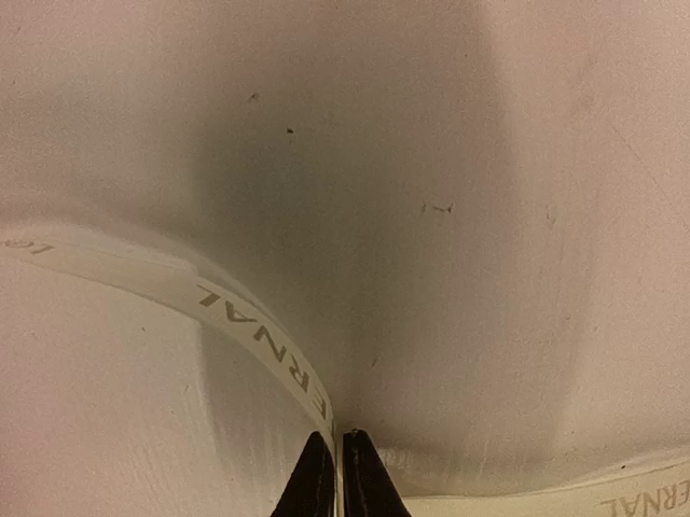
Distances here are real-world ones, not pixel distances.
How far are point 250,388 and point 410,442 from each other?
0.158ft

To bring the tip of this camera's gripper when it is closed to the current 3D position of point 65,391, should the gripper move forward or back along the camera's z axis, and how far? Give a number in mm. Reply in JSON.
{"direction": "forward", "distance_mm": 21}

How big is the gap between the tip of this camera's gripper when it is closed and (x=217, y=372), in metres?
0.042

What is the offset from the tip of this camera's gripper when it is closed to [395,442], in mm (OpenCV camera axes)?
(14, 1, 3)

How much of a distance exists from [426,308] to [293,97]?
6.1 cm

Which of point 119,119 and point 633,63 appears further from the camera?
point 119,119

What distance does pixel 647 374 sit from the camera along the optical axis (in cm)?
8.2

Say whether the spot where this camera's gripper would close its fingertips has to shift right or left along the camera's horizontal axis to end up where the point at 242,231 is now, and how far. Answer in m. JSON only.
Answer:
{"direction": "left", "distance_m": 0.026}

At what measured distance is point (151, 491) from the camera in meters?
0.117

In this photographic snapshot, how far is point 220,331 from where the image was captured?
9.7 centimetres

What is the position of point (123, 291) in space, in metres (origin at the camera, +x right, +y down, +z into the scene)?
(-0.065, 0.010, 0.101)

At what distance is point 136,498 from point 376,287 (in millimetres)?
139

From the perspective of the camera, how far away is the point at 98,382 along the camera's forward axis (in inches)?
4.33

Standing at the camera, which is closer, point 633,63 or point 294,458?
point 633,63

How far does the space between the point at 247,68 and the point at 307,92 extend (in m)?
0.018

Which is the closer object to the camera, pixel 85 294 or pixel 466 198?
pixel 466 198

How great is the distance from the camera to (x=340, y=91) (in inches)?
3.24

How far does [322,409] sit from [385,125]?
0.075m

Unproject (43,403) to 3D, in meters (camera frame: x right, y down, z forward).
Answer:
(-0.129, 0.064, 0.120)

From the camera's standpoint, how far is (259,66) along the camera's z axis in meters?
0.084

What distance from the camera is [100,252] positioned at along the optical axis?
10.0cm

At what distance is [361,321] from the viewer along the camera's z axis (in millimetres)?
91

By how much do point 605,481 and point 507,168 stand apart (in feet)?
0.373

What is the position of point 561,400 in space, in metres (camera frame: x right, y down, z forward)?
(0.064, 0.040, 0.088)

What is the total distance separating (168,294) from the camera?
0.098 meters
